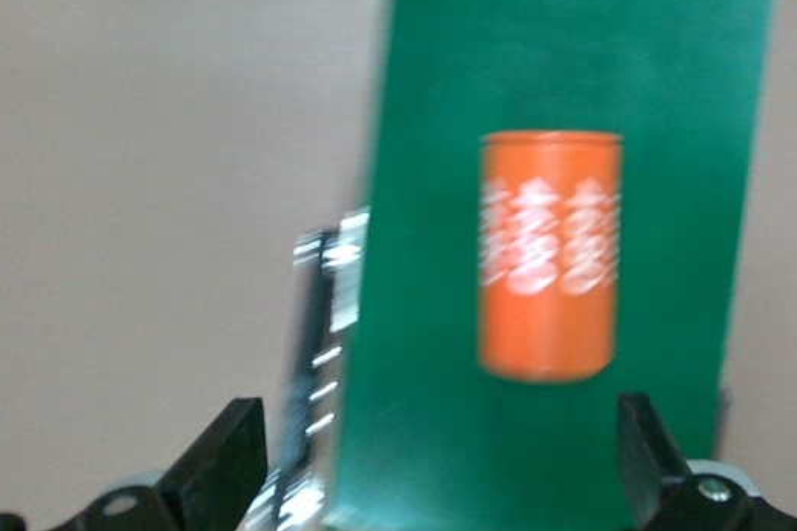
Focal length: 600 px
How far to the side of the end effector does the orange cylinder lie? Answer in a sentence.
Measured left/right from the fingertips, the orange cylinder sits 3.4 centimeters right.
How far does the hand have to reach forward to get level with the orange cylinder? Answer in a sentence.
The along-axis distance from the fingertips to the orange cylinder works out to 5.4 centimeters.
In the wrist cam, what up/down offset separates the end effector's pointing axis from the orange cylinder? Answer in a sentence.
In the wrist view, the vertical jog that puts the tool tip in line with the orange cylinder is 3.3 centimeters up.
